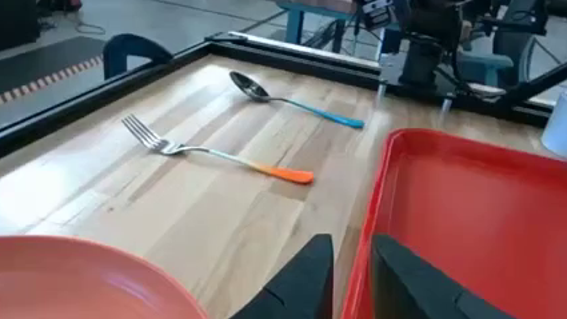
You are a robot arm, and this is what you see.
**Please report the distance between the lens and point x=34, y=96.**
264.2 centimetres

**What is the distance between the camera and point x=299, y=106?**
62.1 centimetres

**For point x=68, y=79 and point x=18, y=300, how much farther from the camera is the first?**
266.3 centimetres

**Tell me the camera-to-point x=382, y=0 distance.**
55.7 centimetres

